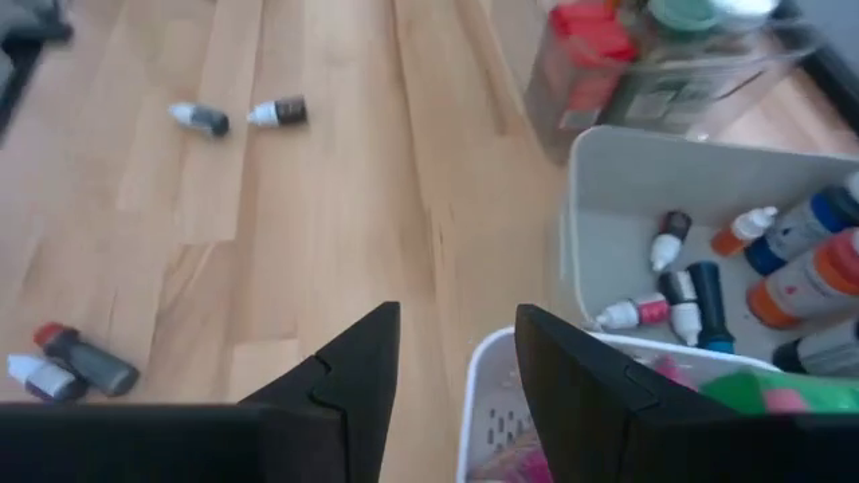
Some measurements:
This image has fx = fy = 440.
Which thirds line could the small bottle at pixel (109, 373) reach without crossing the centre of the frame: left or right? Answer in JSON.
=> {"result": "left"}
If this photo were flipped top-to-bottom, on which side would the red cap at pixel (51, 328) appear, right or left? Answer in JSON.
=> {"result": "left"}
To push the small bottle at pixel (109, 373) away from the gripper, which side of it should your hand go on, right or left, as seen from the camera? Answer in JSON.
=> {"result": "right"}
